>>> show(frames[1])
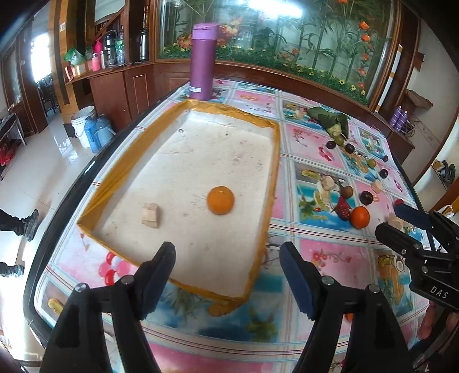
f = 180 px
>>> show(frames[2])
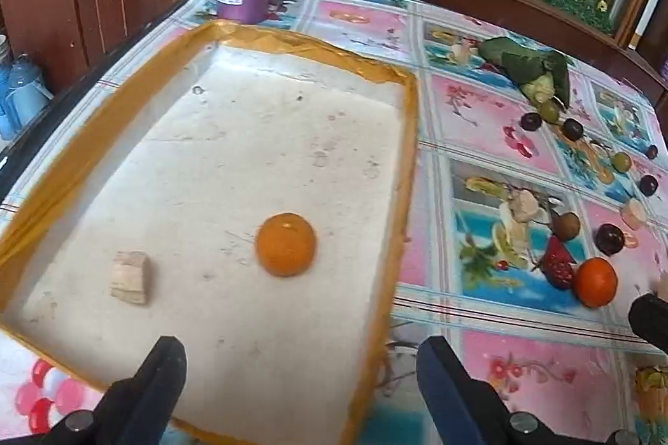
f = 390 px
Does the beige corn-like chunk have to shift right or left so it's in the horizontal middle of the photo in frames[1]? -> right
